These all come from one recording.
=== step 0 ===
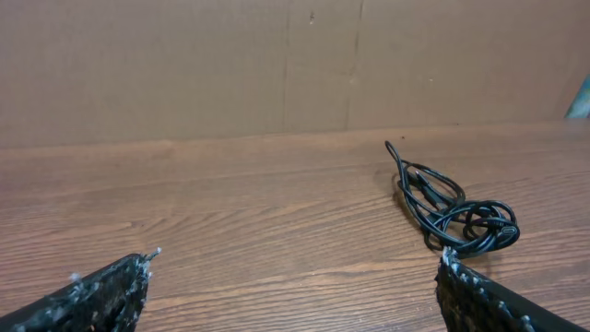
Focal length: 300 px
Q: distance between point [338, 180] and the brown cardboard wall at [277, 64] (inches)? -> around 10.3 in
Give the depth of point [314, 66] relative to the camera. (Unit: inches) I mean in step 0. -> around 23.6 in
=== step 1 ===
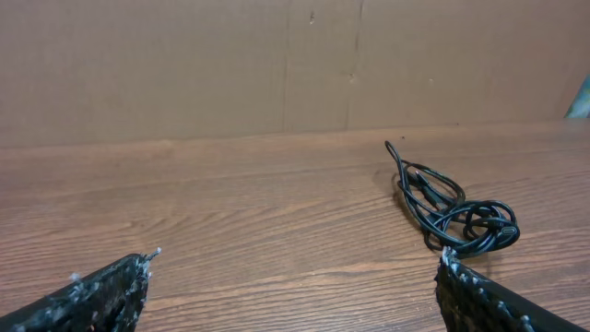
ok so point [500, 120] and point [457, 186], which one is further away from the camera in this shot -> point [500, 120]
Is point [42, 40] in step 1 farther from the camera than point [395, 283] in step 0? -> yes
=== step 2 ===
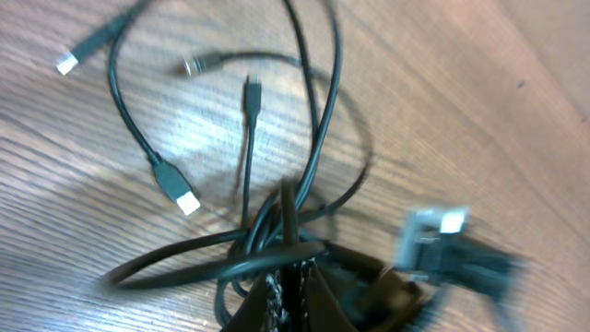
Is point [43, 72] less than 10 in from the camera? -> yes
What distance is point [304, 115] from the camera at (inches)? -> around 10.0 in
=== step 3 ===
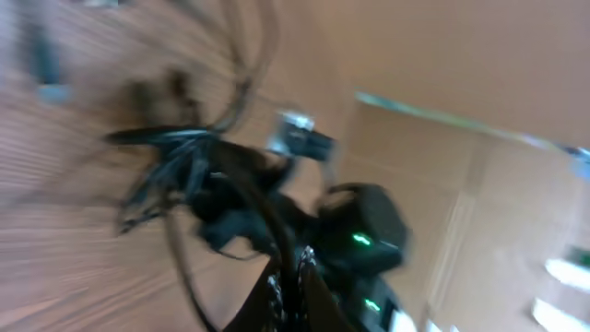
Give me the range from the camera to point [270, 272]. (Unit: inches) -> around 3.1 in
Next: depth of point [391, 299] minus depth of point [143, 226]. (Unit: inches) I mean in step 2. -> around -1.3 in
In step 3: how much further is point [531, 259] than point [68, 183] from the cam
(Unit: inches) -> around 27.4 in
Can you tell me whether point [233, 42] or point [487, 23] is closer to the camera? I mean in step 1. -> point [233, 42]
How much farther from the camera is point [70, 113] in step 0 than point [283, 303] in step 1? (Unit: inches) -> 9.7 in
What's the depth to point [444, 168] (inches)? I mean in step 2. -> around 13.4 in
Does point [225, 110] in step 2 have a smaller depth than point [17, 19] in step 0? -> yes
